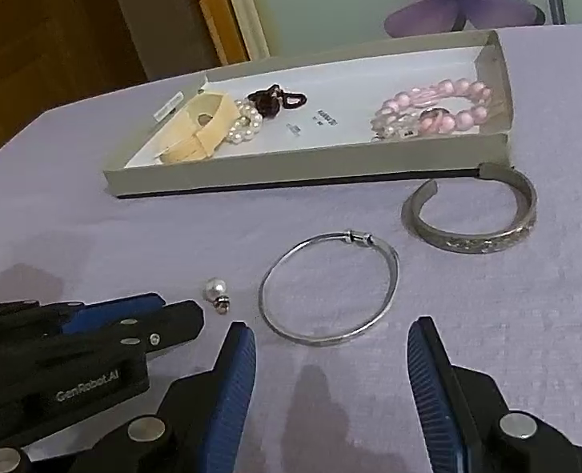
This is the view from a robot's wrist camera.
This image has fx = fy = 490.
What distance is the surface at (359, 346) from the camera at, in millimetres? 202
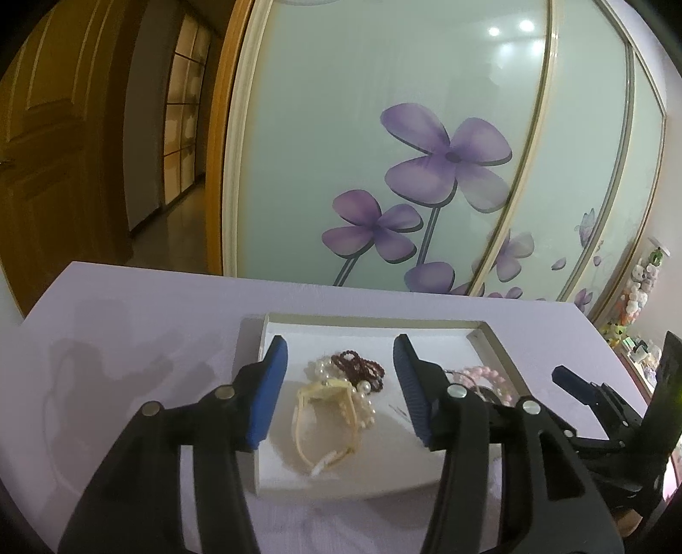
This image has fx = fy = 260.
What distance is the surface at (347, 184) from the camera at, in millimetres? 617
